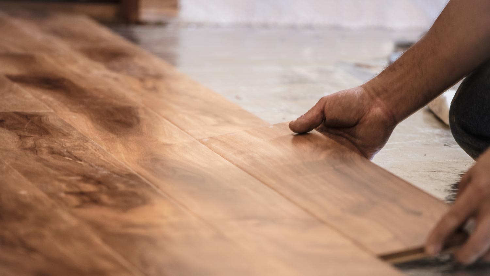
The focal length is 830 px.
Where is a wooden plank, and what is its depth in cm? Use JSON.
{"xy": [334, 186], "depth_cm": 105.8}
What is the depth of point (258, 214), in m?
0.992
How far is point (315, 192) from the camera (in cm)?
104.5
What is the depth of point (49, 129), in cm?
119.3
